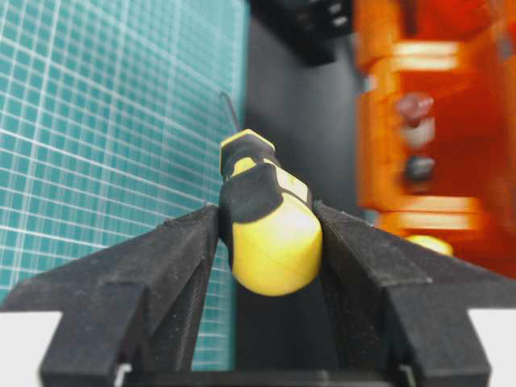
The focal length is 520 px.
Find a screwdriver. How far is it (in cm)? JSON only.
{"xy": [271, 233], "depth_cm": 12.9}
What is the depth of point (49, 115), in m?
0.290
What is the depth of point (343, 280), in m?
0.119
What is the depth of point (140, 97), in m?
0.351
